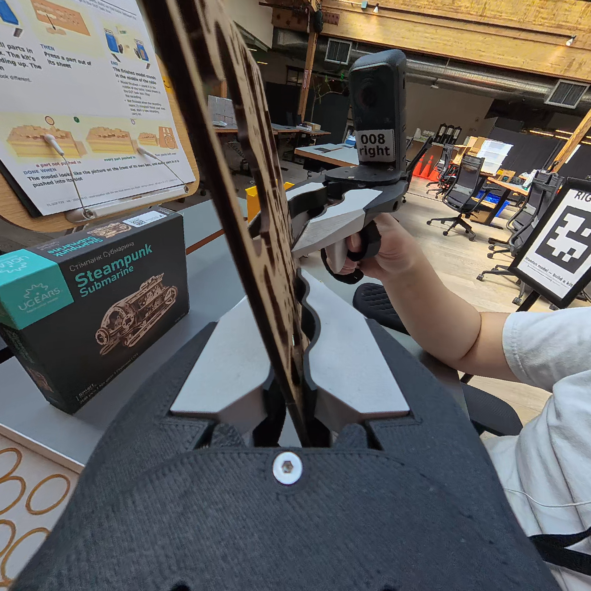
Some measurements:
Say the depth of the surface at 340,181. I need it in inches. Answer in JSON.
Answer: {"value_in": 9.0}
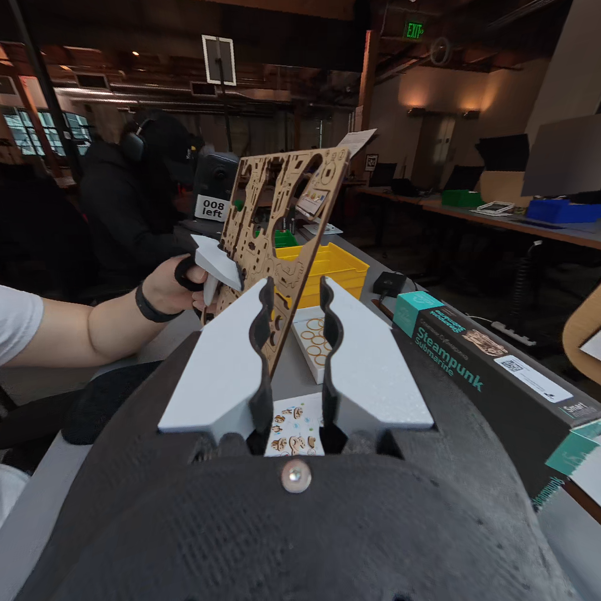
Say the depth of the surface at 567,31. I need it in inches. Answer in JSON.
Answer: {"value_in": 131.2}
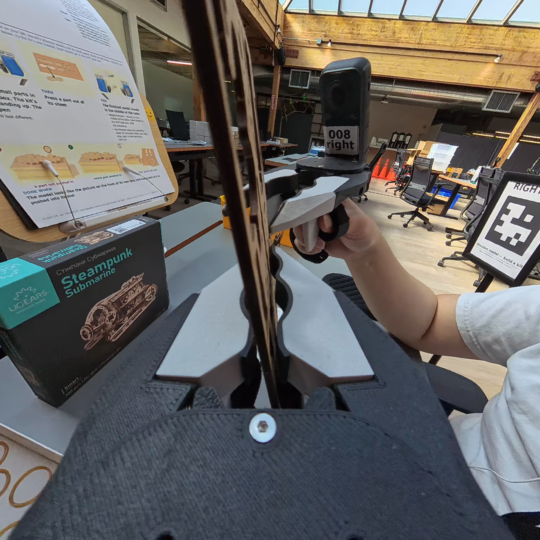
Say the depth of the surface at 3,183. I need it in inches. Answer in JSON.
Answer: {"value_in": 11.3}
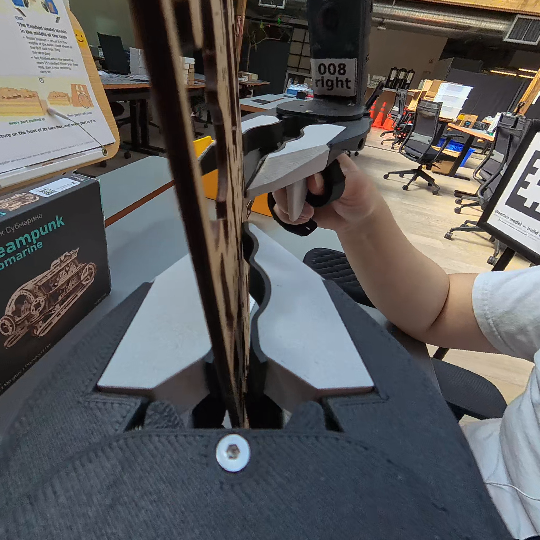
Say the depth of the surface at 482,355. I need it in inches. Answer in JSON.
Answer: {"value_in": 66.3}
